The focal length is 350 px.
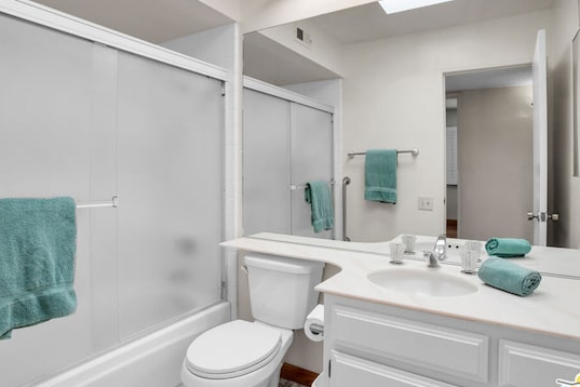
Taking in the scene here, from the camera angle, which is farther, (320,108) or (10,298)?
(320,108)

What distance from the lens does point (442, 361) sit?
1086 mm

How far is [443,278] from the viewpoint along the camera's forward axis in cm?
143

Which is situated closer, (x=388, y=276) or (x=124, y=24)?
(x=388, y=276)

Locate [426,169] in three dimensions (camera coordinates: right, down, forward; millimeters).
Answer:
(655, -118, 1645)

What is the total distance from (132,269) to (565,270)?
1911mm

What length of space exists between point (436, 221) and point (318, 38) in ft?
3.81

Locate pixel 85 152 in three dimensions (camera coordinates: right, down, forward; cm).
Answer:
(-89, -18, 158)

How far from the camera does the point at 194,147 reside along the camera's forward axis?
2.06 m

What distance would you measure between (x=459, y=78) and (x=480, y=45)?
0.16 metres

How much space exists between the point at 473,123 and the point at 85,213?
68.4 inches

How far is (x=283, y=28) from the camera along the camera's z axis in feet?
6.65

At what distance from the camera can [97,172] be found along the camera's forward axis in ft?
5.32

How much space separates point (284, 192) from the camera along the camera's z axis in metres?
2.22

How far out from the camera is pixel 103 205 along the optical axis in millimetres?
1629

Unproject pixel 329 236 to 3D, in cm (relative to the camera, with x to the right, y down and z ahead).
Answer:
(23, 24, 195)

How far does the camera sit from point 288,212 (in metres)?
2.19

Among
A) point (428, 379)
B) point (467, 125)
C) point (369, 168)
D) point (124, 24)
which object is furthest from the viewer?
point (124, 24)

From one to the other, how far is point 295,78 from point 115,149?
107cm

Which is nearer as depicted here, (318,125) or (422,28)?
(422,28)

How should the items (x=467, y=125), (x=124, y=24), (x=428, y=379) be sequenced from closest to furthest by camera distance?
(x=428, y=379) < (x=467, y=125) < (x=124, y=24)

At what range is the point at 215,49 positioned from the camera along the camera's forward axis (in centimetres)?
225

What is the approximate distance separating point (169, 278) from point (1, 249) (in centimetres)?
80
